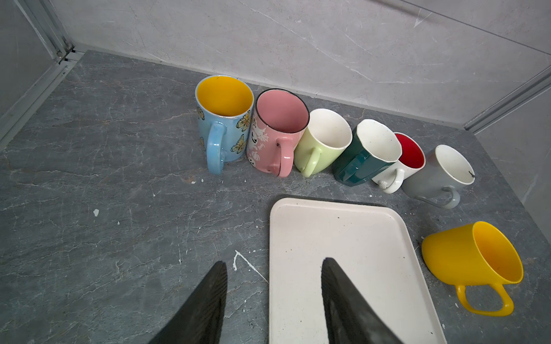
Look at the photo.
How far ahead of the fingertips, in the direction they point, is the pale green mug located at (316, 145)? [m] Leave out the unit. 0.222
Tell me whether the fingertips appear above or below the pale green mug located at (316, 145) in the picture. below
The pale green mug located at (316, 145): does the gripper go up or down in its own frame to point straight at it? down
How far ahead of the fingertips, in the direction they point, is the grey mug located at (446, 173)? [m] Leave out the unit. 0.236
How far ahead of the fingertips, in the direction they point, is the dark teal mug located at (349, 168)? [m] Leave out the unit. 0.243
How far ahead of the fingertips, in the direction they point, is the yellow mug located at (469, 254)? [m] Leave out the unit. 0.135
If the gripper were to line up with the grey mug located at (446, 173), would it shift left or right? right
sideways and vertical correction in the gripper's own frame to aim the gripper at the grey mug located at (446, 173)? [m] right: 0.311 and down: 0.084
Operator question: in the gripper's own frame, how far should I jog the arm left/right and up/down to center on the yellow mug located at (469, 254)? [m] right: 0.293 and down: 0.157
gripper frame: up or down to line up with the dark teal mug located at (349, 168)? down
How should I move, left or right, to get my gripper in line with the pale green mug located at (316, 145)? right
